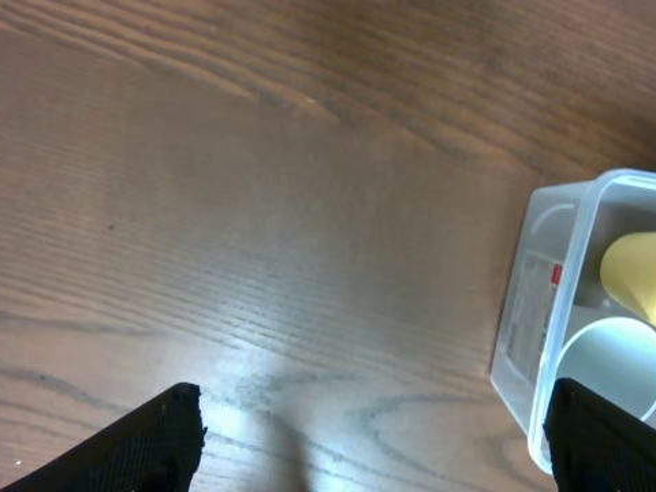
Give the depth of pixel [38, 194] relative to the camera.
The depth is 32.1 centimetres.
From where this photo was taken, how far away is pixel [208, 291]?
The depth is 33.3 centimetres.
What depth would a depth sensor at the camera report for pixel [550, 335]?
Roughly 23.9 centimetres from the viewpoint.
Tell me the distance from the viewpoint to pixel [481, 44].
Pixel [481, 44] sits about 31.3 centimetres away.
